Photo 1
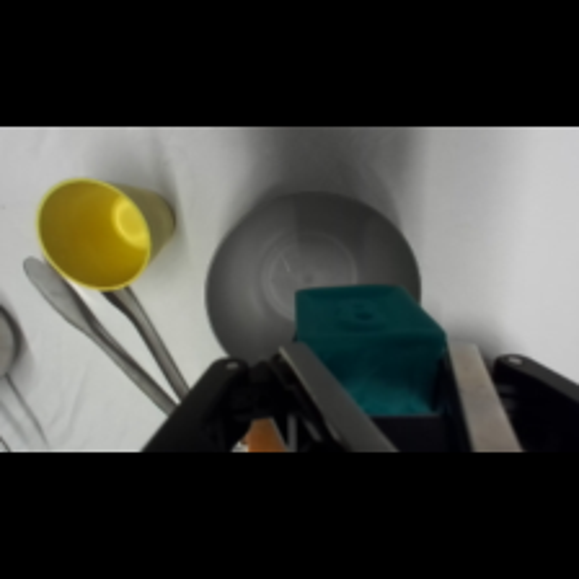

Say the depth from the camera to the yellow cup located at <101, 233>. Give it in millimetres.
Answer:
274mm
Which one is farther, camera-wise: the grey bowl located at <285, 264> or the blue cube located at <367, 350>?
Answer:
the grey bowl
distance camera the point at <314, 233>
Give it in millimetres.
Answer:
286mm
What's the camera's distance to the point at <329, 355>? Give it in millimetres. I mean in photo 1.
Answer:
116mm
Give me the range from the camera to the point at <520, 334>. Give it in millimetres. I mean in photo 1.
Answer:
326mm
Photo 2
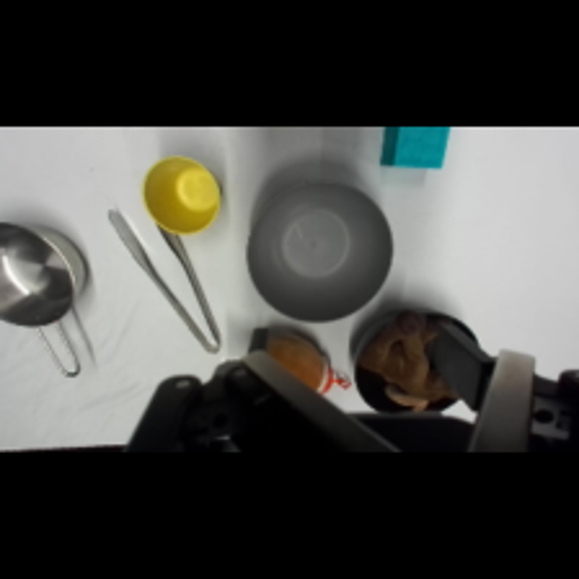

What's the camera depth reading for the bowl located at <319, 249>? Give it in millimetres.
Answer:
422mm
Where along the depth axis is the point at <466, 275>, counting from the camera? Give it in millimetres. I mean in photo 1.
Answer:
305mm
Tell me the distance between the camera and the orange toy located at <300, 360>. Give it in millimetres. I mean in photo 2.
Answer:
418mm
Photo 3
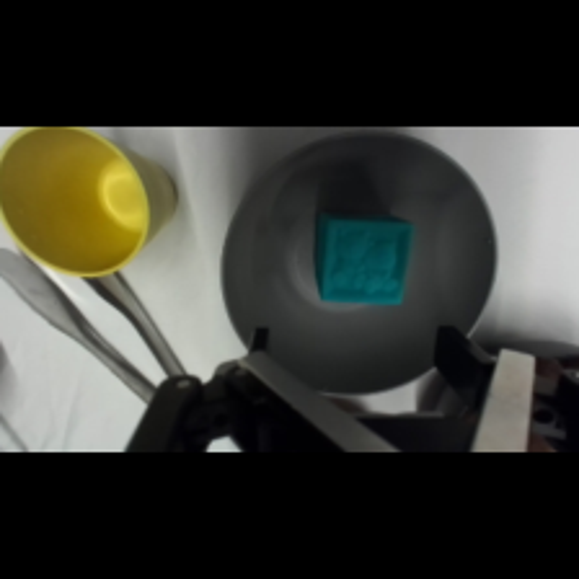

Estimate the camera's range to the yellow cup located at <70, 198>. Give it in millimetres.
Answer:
208mm
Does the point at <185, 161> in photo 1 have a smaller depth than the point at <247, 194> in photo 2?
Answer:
yes
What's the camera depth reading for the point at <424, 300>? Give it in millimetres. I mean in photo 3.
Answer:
240mm
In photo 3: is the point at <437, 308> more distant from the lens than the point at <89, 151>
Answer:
yes
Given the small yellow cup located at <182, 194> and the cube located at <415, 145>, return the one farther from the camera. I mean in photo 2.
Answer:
the small yellow cup
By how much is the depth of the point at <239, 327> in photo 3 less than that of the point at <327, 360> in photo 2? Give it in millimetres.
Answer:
285mm
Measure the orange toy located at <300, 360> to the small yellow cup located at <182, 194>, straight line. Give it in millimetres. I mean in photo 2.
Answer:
263mm
